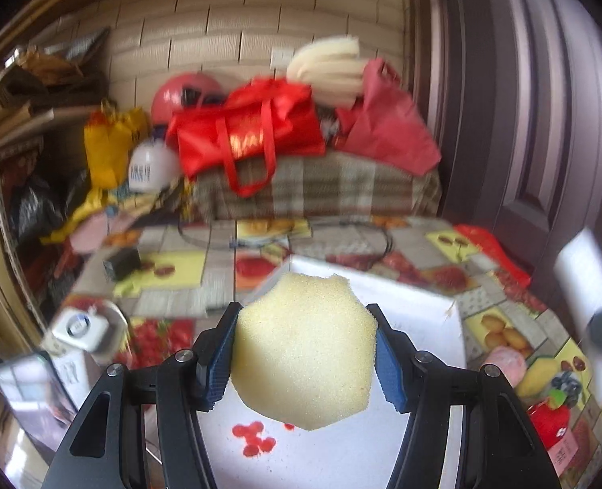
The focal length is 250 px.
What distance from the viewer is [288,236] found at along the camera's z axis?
49.1 centimetres

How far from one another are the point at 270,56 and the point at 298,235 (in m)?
0.70

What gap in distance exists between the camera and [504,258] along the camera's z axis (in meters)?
0.59

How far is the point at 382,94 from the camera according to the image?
0.54 m

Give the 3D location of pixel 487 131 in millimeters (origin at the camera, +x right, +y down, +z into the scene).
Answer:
(631, -389, 591)

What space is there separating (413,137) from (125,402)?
716mm

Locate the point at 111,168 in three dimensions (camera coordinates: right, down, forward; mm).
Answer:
(-570, -231, 554)

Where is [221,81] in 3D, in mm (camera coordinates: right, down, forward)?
(-249, -516, 626)

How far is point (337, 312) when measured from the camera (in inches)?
3.77

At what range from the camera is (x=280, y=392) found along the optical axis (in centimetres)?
8.5

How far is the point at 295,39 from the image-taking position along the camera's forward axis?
0.68 metres

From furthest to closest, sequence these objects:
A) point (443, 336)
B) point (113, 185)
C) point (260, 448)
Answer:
point (113, 185) → point (443, 336) → point (260, 448)

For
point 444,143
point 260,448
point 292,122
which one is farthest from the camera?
point 444,143

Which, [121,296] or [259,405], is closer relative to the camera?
[259,405]

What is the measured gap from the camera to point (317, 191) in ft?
2.10

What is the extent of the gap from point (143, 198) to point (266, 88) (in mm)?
461

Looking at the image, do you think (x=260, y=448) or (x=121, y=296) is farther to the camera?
(x=121, y=296)

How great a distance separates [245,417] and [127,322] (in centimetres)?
20.7

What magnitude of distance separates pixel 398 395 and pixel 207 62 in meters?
1.00

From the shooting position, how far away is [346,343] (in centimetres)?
8.8

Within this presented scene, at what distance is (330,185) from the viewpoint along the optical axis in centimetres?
63.7

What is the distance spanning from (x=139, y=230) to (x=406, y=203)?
69.1 centimetres

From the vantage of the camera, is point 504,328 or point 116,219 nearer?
point 504,328
